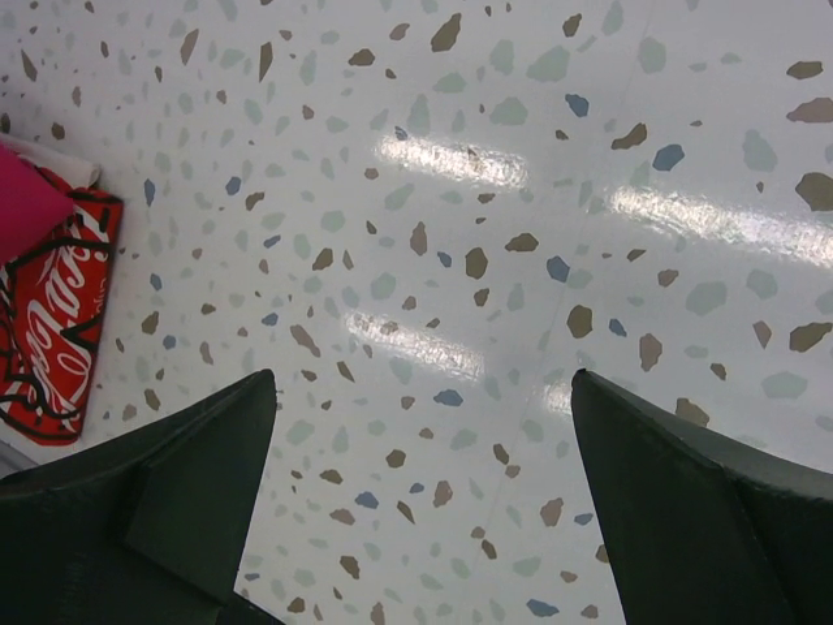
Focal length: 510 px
Is the pink cloth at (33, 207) to the gripper's left or to its right? Reply in plain English. Horizontally, the pink cloth is offset from the gripper to the left.
Compute the distance along the gripper's forward axis from the finger tips to the pink cloth. Give it in m. Reply in plain English. Ignoring sideways offset, the pink cloth is ahead of the fingertips along the approach axis by 0.229m.
